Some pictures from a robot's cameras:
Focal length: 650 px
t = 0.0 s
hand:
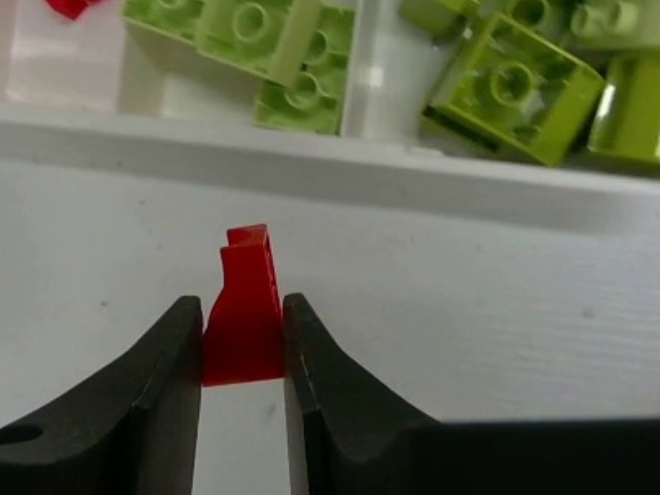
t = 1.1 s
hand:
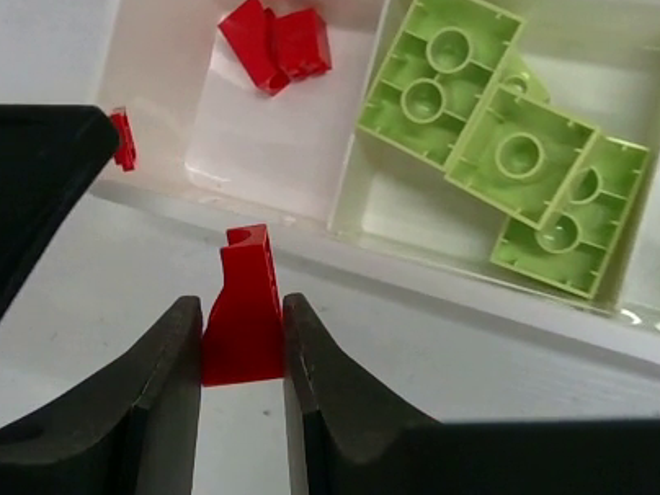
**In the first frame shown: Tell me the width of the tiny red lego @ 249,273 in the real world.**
roughly 0.6 inches

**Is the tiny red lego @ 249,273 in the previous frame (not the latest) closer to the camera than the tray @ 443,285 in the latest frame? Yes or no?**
yes

